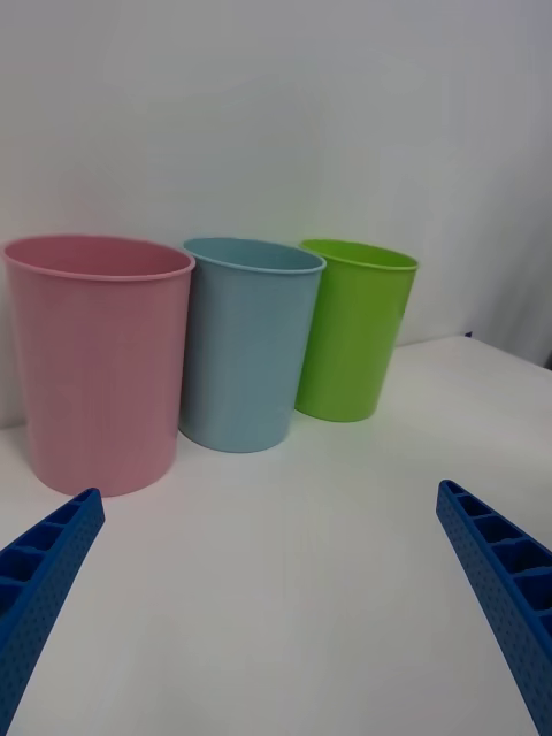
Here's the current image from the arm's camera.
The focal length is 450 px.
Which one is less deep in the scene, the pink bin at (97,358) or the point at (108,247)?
pink bin at (97,358)
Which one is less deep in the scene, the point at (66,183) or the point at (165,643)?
point at (165,643)
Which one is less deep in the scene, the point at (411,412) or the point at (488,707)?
point at (488,707)
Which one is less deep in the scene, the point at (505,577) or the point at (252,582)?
point at (505,577)
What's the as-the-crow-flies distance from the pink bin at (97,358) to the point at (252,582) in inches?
9.0
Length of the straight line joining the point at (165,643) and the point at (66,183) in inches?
17.1
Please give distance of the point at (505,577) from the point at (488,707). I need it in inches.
11.3
